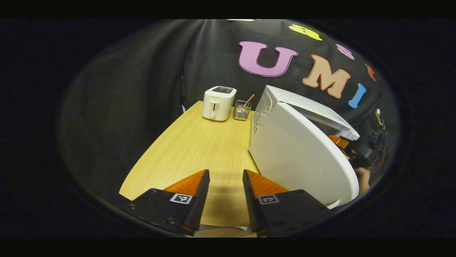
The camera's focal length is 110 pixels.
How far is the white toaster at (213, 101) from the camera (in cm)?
46.6
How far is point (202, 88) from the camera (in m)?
0.644
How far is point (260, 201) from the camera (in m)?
0.068
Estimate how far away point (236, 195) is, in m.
0.252
